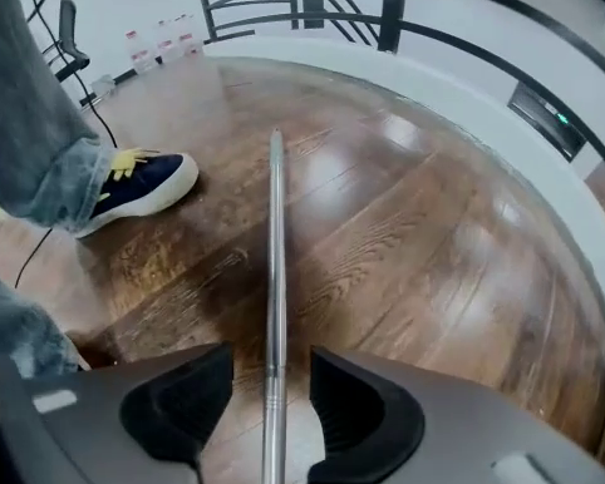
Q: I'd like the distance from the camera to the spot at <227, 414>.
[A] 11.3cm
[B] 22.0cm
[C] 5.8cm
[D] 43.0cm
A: A
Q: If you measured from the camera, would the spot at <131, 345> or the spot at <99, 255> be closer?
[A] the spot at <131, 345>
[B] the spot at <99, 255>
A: A
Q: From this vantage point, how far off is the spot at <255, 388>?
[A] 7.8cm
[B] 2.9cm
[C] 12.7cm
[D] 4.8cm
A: C
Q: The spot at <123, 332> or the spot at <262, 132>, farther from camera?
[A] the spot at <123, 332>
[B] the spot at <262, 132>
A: B
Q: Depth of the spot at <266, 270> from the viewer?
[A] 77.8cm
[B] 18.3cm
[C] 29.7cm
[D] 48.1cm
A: B
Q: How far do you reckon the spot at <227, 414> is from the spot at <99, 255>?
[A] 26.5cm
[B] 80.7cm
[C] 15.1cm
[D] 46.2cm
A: A
